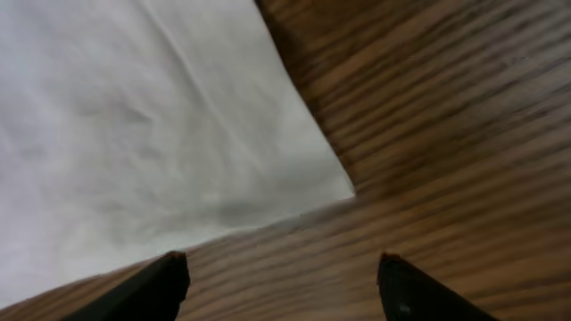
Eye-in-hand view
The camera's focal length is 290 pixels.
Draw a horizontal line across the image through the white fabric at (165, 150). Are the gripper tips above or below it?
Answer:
below
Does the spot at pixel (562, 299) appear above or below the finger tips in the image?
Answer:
below
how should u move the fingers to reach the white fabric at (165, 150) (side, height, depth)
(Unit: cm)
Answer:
4.1 cm left, then 3.2 cm up, then 2.1 cm forward
